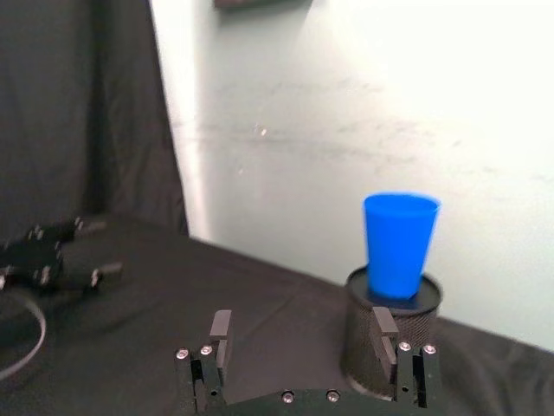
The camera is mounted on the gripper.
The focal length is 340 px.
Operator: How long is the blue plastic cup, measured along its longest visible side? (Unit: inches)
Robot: 3.8in.
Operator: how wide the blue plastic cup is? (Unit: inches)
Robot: 1.9in.
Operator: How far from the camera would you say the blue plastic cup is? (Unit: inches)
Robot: 10.7in.
